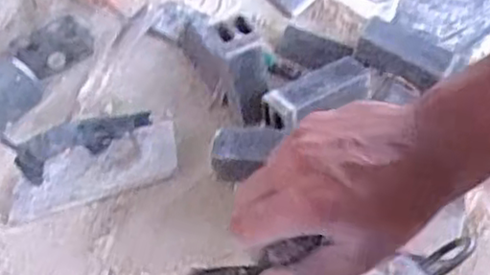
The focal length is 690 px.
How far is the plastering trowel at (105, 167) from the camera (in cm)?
70.0
